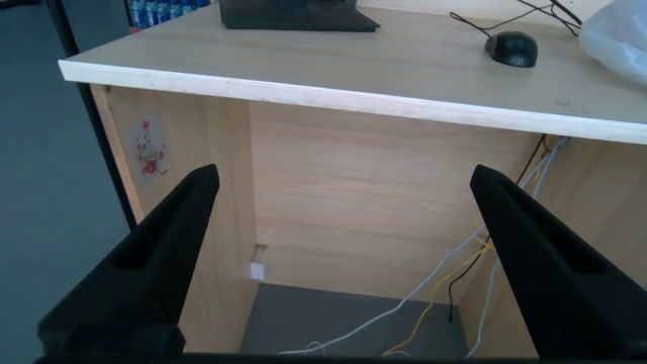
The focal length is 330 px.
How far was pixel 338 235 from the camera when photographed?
3.477 ft

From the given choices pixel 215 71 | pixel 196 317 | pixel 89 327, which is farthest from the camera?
pixel 196 317

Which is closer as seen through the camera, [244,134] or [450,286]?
[244,134]

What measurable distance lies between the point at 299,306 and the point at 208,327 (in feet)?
1.620

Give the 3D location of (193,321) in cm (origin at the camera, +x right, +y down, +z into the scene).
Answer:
(-24.9, 25.2, 64.2)

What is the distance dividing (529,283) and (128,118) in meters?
0.372

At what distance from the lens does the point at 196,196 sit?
109 millimetres

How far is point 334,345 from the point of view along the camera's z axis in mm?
1103

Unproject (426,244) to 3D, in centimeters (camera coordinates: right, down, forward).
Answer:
(33.5, 16.7, 105.0)

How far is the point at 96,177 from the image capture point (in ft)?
4.915

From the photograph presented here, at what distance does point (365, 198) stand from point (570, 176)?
0.495 m

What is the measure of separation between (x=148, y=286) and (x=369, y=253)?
41.73 inches

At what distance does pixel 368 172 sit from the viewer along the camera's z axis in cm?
90.1

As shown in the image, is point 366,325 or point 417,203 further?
point 366,325

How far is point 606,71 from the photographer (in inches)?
15.71

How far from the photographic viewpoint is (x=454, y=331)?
3.758 ft

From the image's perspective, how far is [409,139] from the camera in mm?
831

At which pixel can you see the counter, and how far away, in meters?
[444, 293], 1.183 meters
